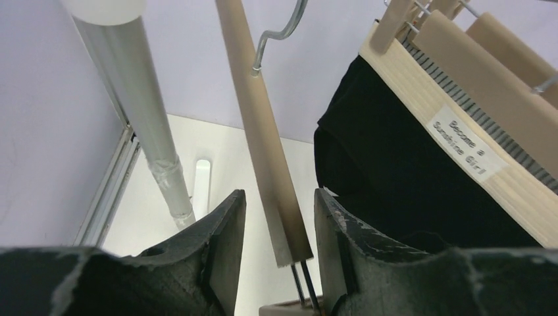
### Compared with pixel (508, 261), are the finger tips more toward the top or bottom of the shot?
top

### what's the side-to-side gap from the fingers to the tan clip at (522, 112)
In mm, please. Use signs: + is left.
-159

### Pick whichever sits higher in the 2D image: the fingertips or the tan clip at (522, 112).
the tan clip at (522, 112)

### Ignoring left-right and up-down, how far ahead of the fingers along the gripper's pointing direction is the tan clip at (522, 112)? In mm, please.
60

